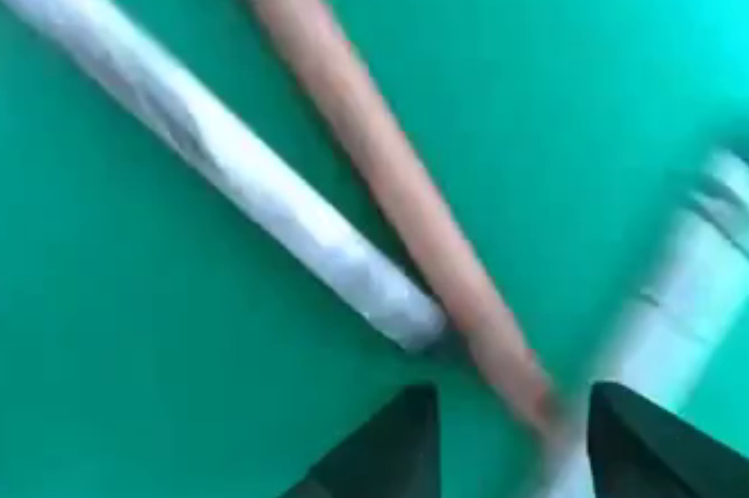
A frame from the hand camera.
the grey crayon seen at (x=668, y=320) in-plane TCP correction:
Right: 0.025 meters, up: 0.012 meters.
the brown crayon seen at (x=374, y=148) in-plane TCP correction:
Left: 0.020 meters, up: 0.039 meters.
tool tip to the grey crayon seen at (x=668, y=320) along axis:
0.011 meters.
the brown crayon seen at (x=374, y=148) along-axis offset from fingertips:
0.005 meters.
